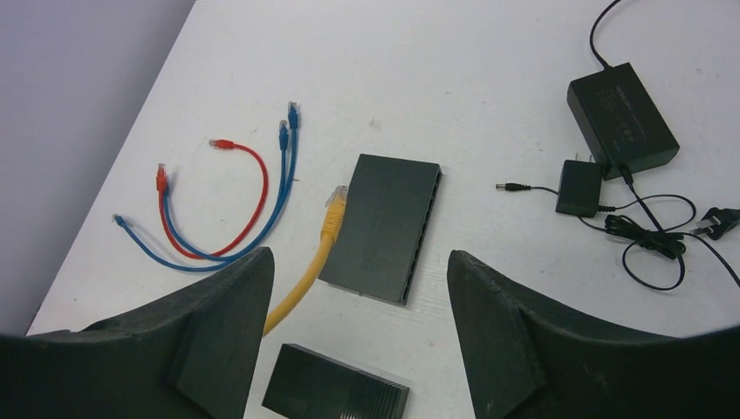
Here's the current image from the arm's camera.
Input: Moving forward 7 cm along where it's aimed, does the hand stay short of the plug at (720, 220)? Yes or no?
Output: yes
Input: Which way should I jog the tool to line it up with the plug at (720, 220), left or right? Reply in plain English.
Output: Pretty sure it's right.
